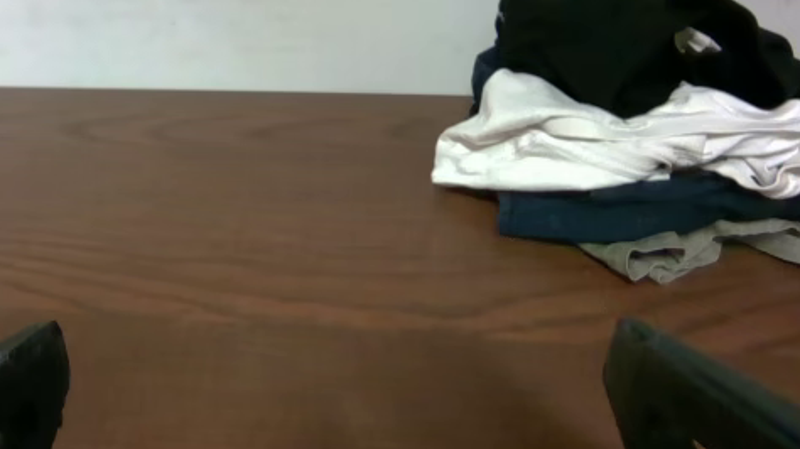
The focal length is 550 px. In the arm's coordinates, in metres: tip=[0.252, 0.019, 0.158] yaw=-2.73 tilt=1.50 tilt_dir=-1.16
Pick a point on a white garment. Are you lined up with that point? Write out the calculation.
White garment: at (542, 142)
Spot straight below the gripper: below the image
Offset right in the image ~ 0.140 m
Offset up in the image ~ 0.278 m
Image right, in the arm's axes = (cos(yaw), sin(yaw)) = (cos(-2.73), sin(-2.73)) = (-0.916, -0.400)
Image up, in the arm's axes = (-sin(yaw), cos(yaw)) = (0.400, -0.916)
Move = offset right * image right + offset up * image up = 0.140 * (-0.916, -0.400) + 0.278 * (0.400, -0.916) = (-0.017, -0.311) m
New position = tip + move = (0.252, 0.019) + (-0.017, -0.311) = (0.235, -0.292) m
Length of the move = sqrt((-0.017)**2 + (-0.311)**2) = 0.311 m
Lined up (within 0.02 m)? 0.311 >= 0.02, so no
